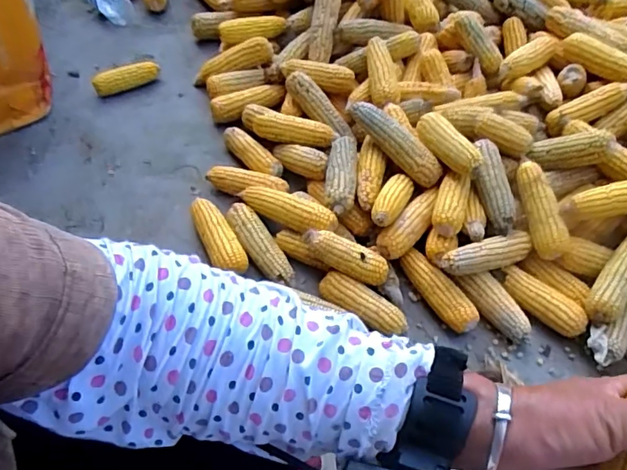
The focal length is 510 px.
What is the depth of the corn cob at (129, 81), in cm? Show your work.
Opposite edges: (93, 87), (160, 69)
Real size ~ 14.7 cm
Size in the image = sqrt((160 - 93)**2 + (87 - 69)**2) = 69 px
Distance = focal length * real size / size in the image = 510 * 14.7 / 69 = 108.7 cm
